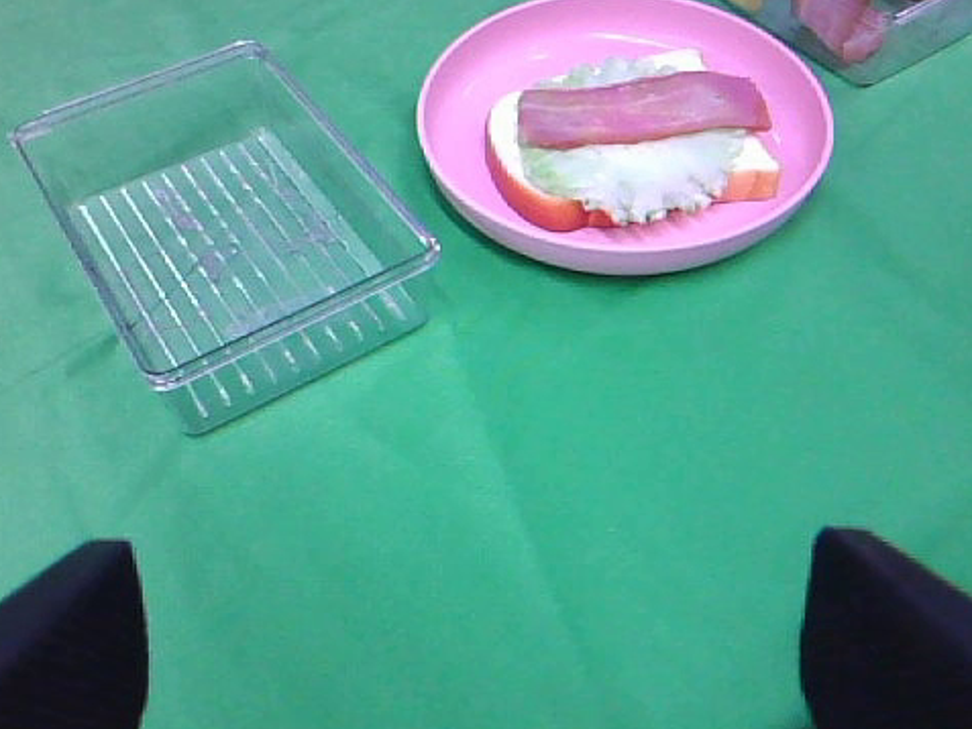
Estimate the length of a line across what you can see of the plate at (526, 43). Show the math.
Actual size: about 20.7 cm
Edges: (418, 132), (832, 132)
Size in pixels = 832 - 418 = 414 px
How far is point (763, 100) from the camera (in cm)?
51.5
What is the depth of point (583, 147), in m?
0.504
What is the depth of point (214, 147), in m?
0.549
